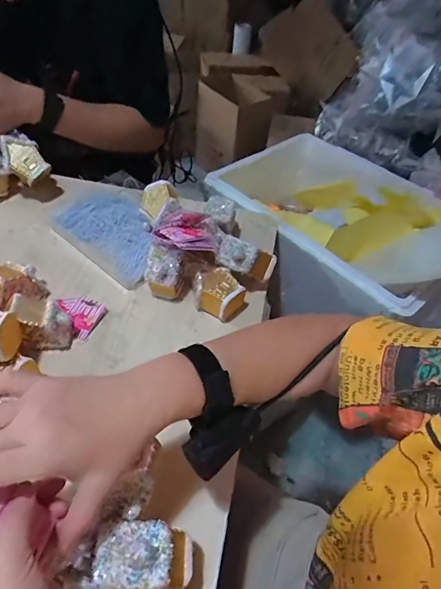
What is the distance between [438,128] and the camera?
2.222 meters

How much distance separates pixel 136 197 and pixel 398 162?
168.3 centimetres

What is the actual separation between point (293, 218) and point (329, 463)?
74.2 centimetres

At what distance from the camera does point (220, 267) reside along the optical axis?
58.9 centimetres

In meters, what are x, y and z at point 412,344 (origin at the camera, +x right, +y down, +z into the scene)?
(0.158, 0.041, 0.323)

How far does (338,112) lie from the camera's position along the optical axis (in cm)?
215.1

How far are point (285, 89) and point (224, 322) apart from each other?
222.6 centimetres

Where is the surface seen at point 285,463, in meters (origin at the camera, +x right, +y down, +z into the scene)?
(0.192, 0.497, 1.151)

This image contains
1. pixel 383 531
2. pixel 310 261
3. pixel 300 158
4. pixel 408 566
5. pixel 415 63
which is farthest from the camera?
pixel 415 63

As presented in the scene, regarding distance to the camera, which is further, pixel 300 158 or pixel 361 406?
pixel 300 158

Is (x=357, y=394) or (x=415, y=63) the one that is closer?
(x=357, y=394)

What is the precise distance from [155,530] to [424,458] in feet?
0.711

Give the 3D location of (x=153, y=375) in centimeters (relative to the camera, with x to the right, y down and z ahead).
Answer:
(-5.1, 6.2, 29.9)

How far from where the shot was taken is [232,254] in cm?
58.4

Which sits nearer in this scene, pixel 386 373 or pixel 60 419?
pixel 60 419

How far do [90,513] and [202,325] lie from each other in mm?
325

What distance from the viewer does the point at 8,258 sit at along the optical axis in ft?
2.055

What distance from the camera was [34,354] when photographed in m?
0.524

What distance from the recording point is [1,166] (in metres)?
0.667

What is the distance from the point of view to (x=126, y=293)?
59.9cm

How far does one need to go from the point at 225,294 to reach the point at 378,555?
1.145 feet

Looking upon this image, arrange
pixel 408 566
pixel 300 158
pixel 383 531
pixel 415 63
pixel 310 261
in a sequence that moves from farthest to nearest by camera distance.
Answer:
1. pixel 415 63
2. pixel 300 158
3. pixel 310 261
4. pixel 383 531
5. pixel 408 566

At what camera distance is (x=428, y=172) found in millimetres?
1862
